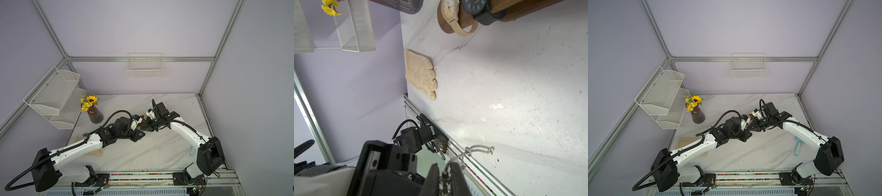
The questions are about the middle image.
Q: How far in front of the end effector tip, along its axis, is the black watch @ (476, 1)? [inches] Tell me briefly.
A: 4.7 inches or so.
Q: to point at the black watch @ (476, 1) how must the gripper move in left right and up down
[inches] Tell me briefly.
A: You'd go 1.5 inches right and 4.7 inches up.
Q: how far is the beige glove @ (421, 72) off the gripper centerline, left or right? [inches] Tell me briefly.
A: Something like 3.6 inches left.
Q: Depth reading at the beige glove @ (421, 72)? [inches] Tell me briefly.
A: It's roughly 18.5 inches from the lens.
